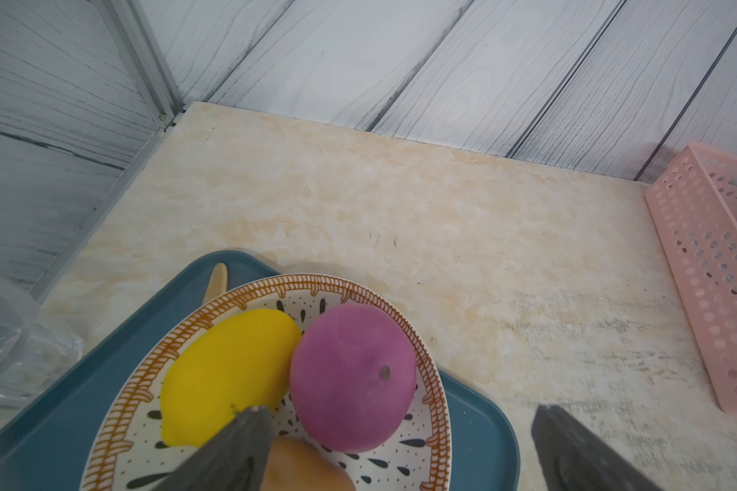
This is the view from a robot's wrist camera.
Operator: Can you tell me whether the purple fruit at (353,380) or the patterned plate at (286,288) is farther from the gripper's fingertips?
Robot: patterned plate
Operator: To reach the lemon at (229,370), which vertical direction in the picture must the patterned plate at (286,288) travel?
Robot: down
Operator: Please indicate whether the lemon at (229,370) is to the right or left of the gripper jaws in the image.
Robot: left
